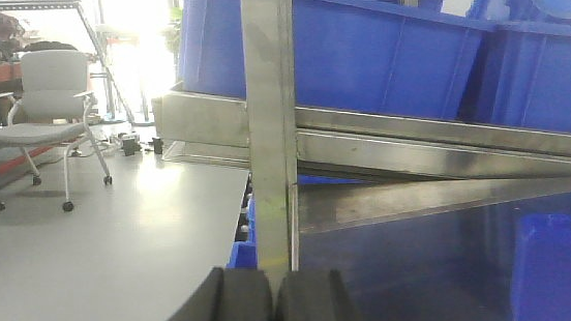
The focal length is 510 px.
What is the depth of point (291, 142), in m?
0.686
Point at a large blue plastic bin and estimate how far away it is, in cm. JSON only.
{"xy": [556, 262], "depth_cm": 34.7}
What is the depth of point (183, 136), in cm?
73.5
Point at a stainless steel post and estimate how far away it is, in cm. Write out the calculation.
Position in the image: (266, 1)
Opposite edges: (248, 124), (294, 122)
Span in pixels = sqrt((294 - 248)^2 + (124 - 122)^2) = 46 px
Physical span ≈ 6.0 cm
Distance from the camera = focal length * physical span / span in pixels = 510 * 6.0 / 46 = 66.5 cm
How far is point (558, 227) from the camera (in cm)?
35.3
